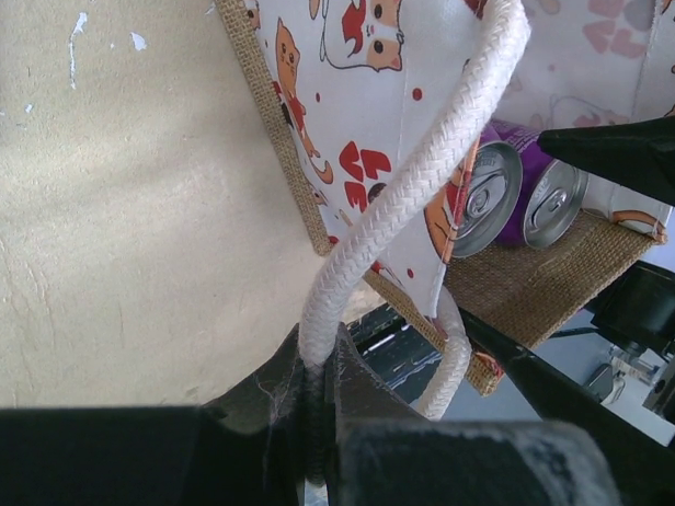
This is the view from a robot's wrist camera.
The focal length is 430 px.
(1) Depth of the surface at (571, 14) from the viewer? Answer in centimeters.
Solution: ~20.1cm.
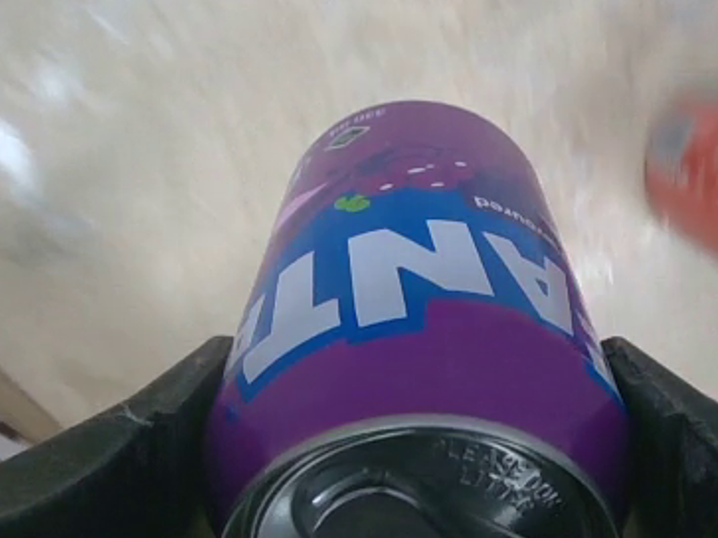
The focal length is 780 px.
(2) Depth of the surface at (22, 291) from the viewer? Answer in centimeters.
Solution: ~31.7cm.
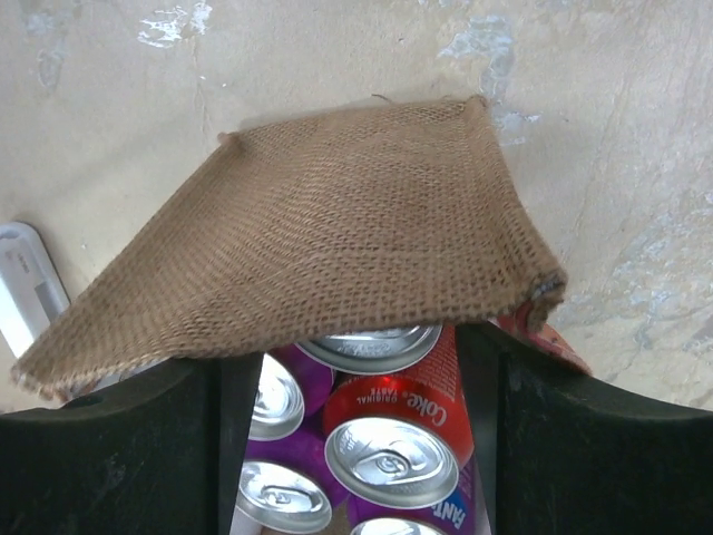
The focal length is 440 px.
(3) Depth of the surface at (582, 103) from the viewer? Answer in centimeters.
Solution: ~19.8cm.
